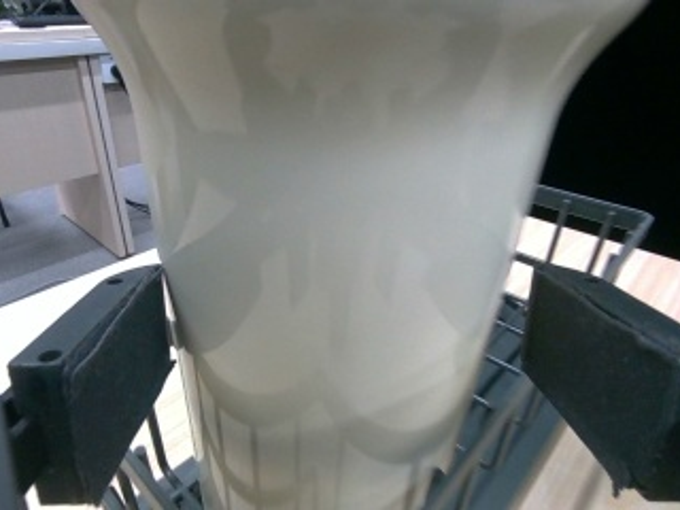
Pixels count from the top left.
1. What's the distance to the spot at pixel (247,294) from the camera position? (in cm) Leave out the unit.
7.4
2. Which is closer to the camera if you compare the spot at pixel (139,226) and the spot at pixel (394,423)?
spot at pixel (394,423)
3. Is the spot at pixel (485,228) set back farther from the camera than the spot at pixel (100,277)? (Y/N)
N
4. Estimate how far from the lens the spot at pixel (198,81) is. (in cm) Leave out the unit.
6.2
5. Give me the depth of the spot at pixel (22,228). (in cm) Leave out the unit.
177.7
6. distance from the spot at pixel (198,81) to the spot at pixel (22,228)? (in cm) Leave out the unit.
213.3
